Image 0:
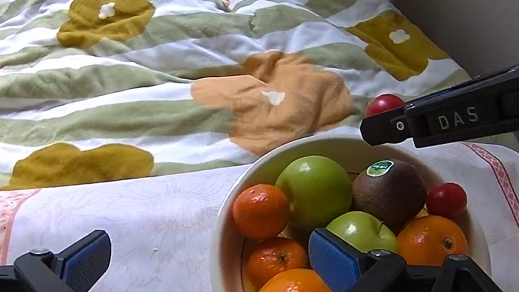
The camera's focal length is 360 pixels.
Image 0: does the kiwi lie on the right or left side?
right
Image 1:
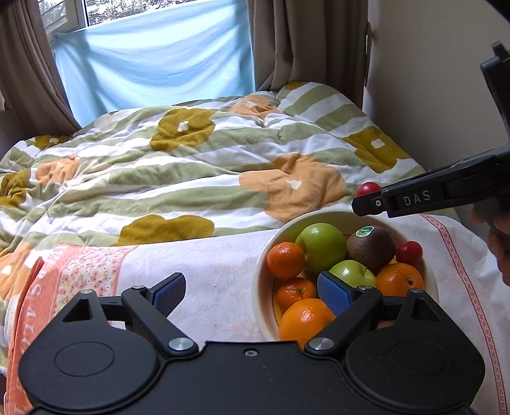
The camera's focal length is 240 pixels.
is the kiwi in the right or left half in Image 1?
right
